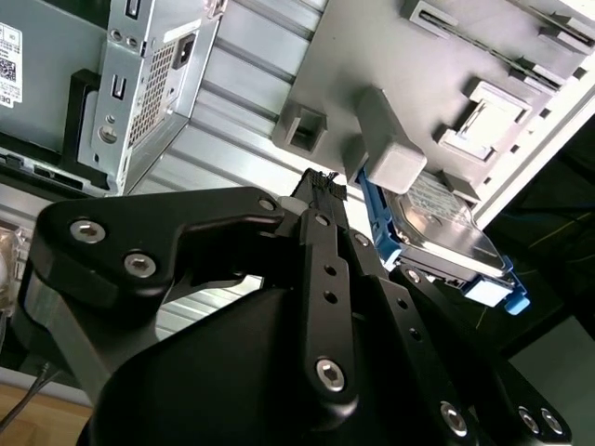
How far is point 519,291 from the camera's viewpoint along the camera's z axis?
0.846ft

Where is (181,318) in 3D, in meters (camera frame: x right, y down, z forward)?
(-0.161, 0.137, 0.517)

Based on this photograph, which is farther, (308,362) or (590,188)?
(590,188)

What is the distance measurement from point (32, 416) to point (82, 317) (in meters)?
1.16

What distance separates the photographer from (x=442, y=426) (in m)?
0.06

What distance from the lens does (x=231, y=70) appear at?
0.33 m

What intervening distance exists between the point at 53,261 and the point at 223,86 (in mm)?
301

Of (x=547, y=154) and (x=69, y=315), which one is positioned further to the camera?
(x=547, y=154)

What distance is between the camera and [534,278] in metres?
1.49

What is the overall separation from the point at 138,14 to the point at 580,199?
1.53 metres

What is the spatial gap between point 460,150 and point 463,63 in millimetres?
77

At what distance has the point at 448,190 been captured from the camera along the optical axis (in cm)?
34.6

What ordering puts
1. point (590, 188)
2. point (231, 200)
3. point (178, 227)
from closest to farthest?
point (178, 227), point (231, 200), point (590, 188)

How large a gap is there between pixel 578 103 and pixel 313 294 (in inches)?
15.04

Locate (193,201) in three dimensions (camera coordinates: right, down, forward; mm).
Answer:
(-27, -5, 98)

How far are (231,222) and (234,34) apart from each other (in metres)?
0.27

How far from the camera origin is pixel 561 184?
1234mm

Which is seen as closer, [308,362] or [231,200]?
[308,362]

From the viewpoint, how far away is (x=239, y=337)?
7.2cm

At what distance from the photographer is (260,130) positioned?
0.36 meters

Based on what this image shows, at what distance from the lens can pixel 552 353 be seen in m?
1.55

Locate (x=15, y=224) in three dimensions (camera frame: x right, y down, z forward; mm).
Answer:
(-335, 4, 434)

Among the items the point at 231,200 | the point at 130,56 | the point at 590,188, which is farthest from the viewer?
the point at 590,188
